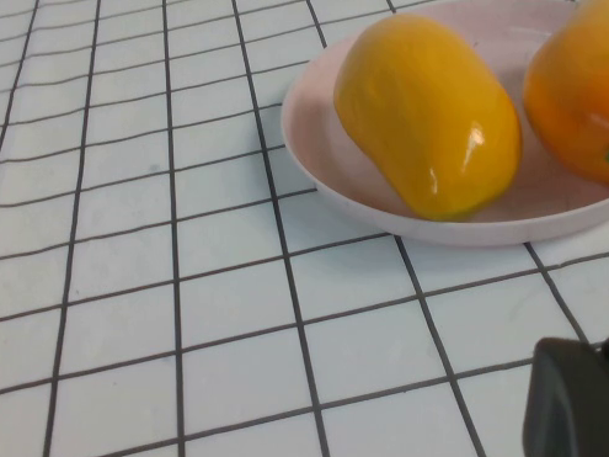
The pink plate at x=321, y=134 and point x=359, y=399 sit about 15.2 cm from each other.
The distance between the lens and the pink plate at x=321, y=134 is 37.0 cm.
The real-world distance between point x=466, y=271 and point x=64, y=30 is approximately 36.1 cm.
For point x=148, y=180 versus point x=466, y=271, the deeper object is point x=148, y=180.
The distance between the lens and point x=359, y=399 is 26.2 cm.
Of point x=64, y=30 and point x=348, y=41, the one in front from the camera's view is point x=348, y=41.
